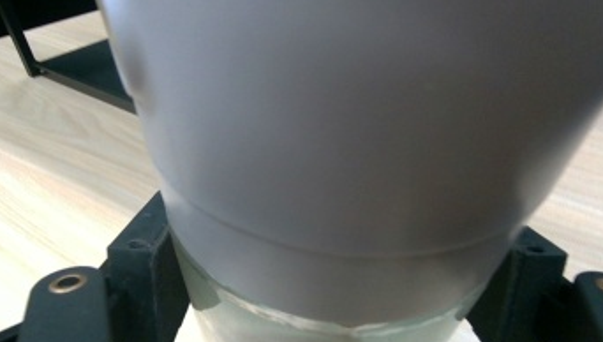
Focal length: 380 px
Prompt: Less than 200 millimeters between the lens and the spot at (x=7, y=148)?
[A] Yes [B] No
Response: B

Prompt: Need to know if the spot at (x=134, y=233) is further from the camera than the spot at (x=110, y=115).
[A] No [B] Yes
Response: A

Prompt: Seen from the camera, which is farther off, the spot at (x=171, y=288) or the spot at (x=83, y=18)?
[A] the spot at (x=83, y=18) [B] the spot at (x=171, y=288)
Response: A

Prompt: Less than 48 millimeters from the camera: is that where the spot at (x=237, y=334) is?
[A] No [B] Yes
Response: A

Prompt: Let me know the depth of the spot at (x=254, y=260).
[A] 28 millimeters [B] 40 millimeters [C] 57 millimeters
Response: C

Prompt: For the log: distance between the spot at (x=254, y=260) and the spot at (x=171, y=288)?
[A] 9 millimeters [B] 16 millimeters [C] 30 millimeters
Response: C

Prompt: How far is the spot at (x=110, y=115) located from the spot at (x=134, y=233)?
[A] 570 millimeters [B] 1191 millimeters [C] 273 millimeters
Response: C

